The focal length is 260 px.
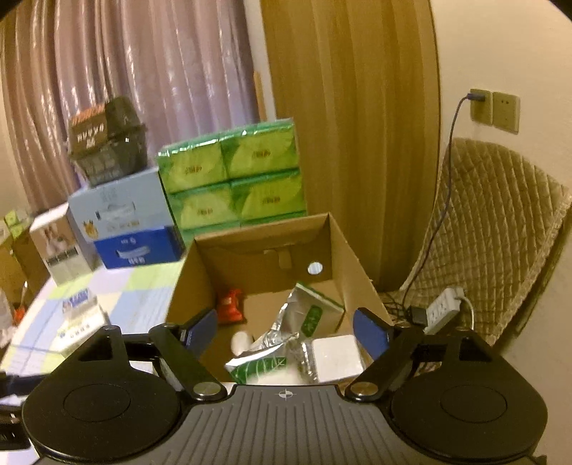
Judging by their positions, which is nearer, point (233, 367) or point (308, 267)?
point (233, 367)

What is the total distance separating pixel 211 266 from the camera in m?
0.414

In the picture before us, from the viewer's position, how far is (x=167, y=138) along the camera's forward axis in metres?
1.349

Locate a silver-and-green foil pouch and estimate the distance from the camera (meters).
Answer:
[286,329], 0.333 meters

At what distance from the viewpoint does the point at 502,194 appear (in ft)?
1.425

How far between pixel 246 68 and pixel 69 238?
1166 millimetres

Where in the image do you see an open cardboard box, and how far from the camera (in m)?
(343, 250), 0.339 m

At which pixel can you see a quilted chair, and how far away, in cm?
(497, 229), 46.0 cm

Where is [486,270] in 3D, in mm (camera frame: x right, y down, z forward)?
(476, 52, 500)

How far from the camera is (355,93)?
0.597 meters

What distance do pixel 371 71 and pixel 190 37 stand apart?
109.0cm

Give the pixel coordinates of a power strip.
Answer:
[443, 309]

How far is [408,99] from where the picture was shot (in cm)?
61.5

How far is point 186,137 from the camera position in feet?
4.431

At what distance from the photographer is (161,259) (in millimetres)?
569

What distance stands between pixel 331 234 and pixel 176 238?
0.366 metres

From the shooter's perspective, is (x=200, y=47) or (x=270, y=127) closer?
(x=270, y=127)

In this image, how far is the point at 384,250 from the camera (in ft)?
2.886

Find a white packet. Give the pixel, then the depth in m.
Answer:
[336,358], 0.292 m

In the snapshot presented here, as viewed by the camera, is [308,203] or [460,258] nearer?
[460,258]

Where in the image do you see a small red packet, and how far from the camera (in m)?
(231, 307), 0.407 m

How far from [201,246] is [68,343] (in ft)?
1.089

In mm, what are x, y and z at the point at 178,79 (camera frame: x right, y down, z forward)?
(-577, -912, 1159)
